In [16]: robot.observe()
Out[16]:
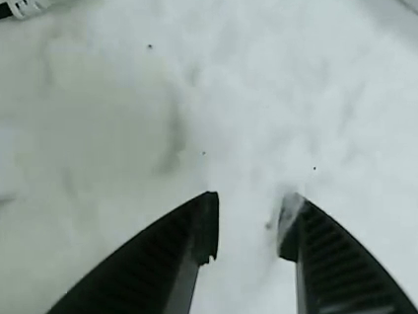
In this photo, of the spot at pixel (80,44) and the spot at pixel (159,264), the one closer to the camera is the spot at pixel (159,264).
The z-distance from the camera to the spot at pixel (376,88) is 17.6 centimeters.
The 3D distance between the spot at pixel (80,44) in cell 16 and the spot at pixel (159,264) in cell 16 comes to 11.1 centimeters.
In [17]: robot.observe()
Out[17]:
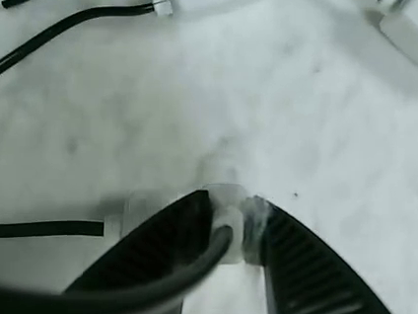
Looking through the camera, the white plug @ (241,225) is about 12.7 centimeters away.
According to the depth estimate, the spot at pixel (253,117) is 20.1 centimeters from the camera.
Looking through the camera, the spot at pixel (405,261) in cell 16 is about 17.3 centimeters away.
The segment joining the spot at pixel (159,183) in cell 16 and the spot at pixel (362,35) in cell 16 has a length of 10.1 centimeters.
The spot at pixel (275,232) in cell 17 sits 12.2 centimeters from the camera.
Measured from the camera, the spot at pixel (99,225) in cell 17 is 18.4 centimeters away.
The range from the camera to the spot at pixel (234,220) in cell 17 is 12.7 centimeters.
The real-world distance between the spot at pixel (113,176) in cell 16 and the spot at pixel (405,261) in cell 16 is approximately 11.9 centimeters.
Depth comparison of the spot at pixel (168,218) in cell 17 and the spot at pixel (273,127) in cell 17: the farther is the spot at pixel (273,127) in cell 17.
